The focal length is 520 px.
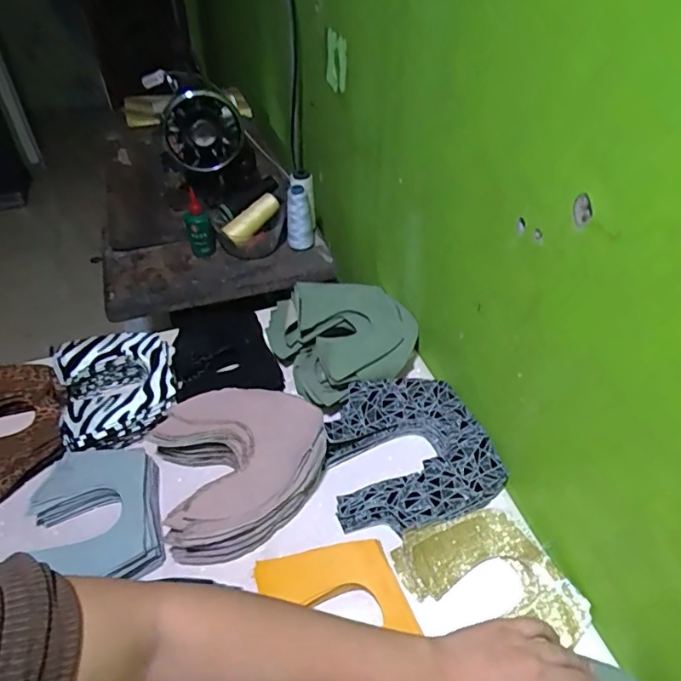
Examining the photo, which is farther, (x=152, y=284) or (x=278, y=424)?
(x=152, y=284)

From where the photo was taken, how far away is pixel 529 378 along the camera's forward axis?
1.699 ft

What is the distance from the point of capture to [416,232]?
69.3cm

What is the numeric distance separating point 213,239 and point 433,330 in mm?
434

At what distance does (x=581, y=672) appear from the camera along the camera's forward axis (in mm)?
390

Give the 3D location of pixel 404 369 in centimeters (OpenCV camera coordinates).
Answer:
(8.7, 3.8, 70.6)

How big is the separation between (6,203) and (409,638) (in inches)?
100.92

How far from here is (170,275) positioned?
86.4cm

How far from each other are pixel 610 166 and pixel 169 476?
1.833 feet

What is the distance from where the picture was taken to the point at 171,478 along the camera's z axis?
634mm

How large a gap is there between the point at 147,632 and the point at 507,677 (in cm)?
24.6

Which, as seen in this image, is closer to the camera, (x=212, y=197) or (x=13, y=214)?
(x=212, y=197)

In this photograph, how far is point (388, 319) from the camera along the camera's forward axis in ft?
2.346

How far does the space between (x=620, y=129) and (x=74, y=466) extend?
0.595 meters

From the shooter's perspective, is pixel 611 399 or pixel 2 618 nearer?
pixel 2 618

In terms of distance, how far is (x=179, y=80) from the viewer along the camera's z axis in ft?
3.419

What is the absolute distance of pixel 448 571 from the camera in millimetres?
523

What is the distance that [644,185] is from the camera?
0.333 metres

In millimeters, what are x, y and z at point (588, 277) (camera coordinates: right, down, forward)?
(191, -49, 403)

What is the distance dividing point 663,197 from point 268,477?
42.4 cm

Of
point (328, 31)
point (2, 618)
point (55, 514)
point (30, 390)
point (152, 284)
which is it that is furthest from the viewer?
point (152, 284)

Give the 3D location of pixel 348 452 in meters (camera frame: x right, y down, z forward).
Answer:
(0.010, 0.133, 0.620)

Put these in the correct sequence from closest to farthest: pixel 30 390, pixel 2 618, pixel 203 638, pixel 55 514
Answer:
pixel 2 618 → pixel 203 638 → pixel 55 514 → pixel 30 390
